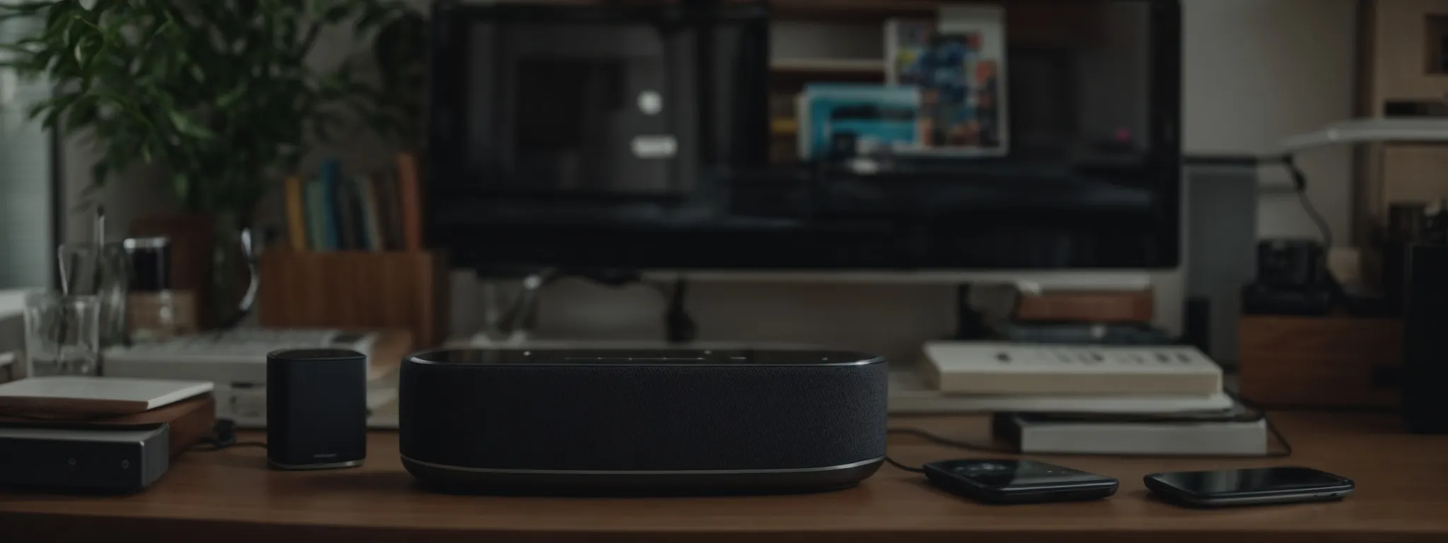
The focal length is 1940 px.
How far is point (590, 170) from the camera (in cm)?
186.1
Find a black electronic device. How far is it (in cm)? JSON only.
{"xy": [642, 418], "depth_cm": 133.3}
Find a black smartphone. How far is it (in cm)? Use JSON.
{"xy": [1250, 487], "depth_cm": 133.2}
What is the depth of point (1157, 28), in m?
1.848
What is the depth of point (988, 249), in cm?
186.5
